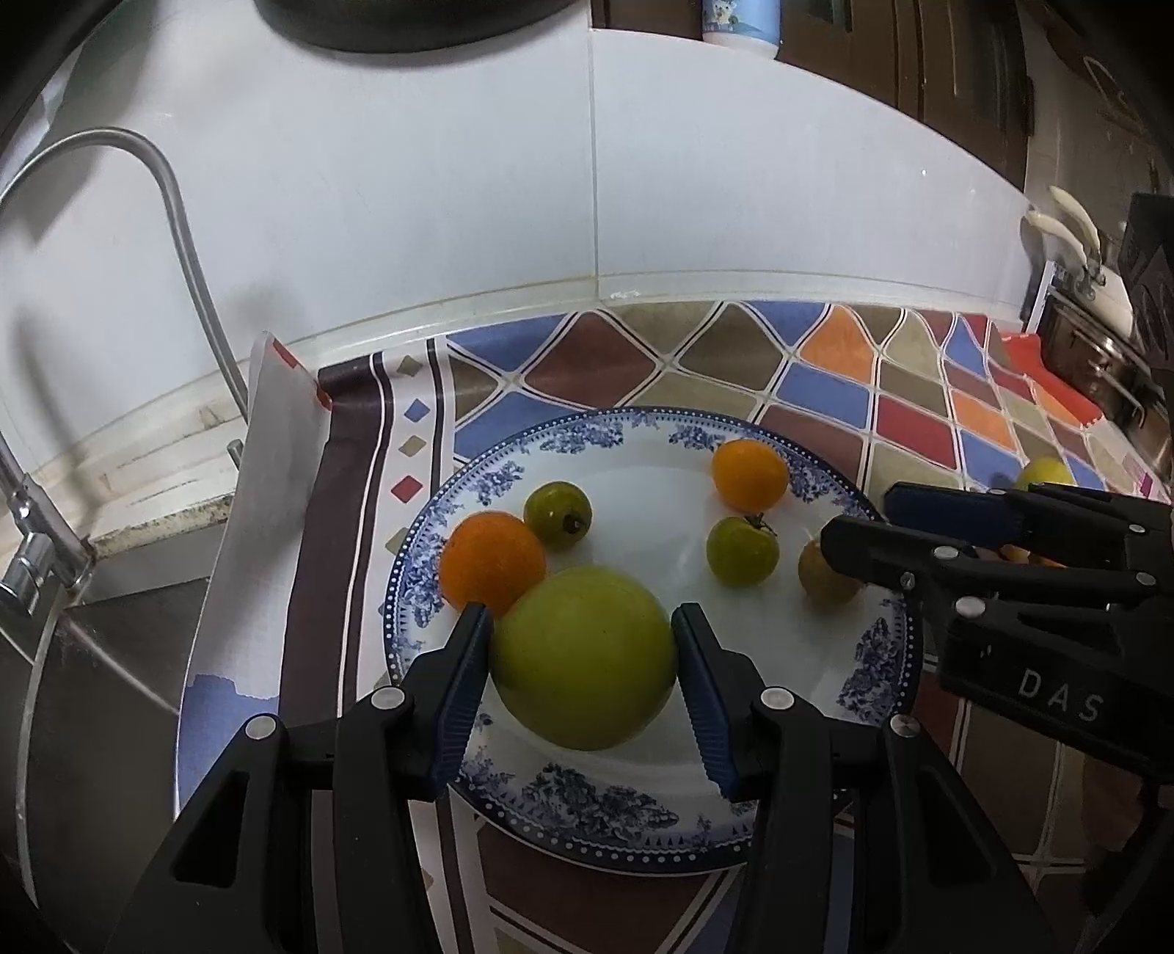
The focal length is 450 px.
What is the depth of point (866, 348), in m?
0.331
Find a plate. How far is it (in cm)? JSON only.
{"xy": [633, 806], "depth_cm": 11.0}
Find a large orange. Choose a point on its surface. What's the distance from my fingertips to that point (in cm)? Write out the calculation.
Where the fingertips would meet: at (581, 616), depth ≈ 13.1 cm
Large orange: at (491, 558), depth ≈ 14.9 cm
Forward = object depth - fingertip depth = 14.9 - 13.1 = 1.8 cm
Right of the fingertips ≈ -3.0 cm
Down from the fingertips ≈ -1.5 cm
Straight-line distance = sqrt(forward^2 + right^2 + down^2) = sqrt(1.8^2 + (-3.0)^2 + (-1.5)^2) = 3.8 cm
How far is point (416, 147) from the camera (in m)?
0.195
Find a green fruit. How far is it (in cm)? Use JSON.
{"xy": [585, 654], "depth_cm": 9.5}
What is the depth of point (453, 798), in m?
0.120
